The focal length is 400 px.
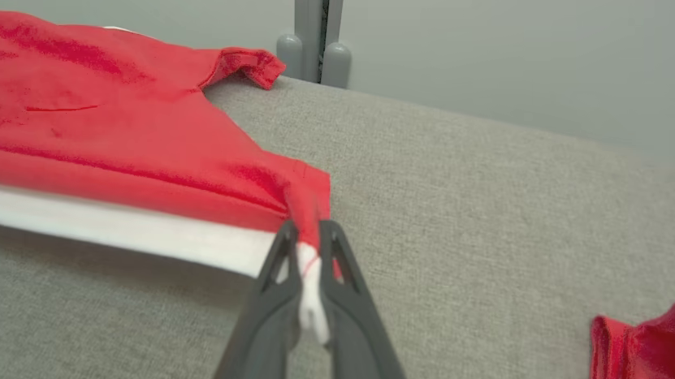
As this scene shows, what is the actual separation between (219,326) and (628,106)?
57.5 cm

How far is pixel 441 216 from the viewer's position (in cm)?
22.2

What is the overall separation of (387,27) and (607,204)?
0.370m

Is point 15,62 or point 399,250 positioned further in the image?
point 15,62

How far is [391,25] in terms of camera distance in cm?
52.6

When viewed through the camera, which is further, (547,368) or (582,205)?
(582,205)

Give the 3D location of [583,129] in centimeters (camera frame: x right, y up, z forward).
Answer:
(33.5, 8.2, 56.3)

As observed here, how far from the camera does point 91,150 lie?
0.576 ft

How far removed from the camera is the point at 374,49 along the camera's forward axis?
556 millimetres

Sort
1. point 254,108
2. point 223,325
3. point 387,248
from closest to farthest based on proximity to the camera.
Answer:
point 223,325 → point 387,248 → point 254,108

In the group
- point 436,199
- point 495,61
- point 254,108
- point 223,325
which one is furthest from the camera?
point 495,61

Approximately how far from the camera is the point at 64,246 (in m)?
0.177

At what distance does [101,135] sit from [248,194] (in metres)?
0.101

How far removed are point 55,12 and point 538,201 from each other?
29.79 inches

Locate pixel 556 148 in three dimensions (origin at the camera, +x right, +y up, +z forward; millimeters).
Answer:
(155, 29, 292)

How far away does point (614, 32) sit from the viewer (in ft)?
1.531

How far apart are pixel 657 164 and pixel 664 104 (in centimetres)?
28.9

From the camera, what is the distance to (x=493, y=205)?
0.769 ft

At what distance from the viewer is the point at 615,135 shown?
55.5 cm

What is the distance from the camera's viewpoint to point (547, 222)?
0.231 metres

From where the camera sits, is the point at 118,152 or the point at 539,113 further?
the point at 539,113

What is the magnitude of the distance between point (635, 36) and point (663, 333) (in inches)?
16.89

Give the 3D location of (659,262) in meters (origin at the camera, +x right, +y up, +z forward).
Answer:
(0.177, -0.040, 0.222)
